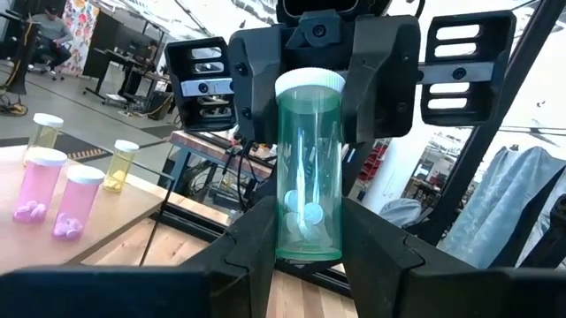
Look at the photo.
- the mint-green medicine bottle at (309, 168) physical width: 2.4 centimeters.
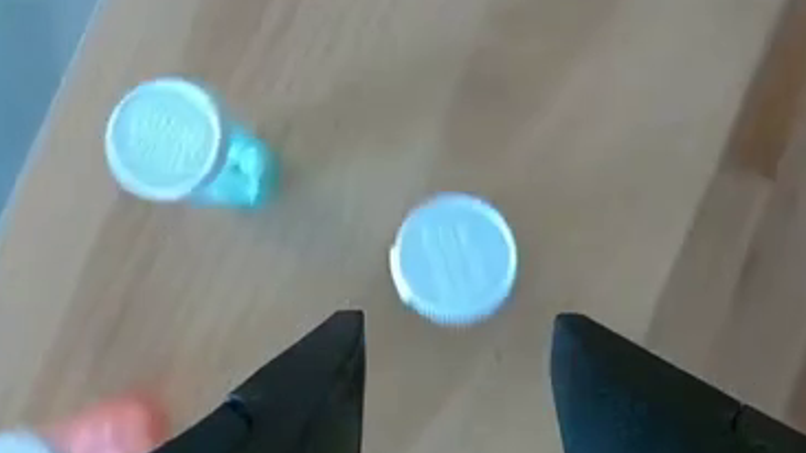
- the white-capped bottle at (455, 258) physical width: 2.7 centimeters.
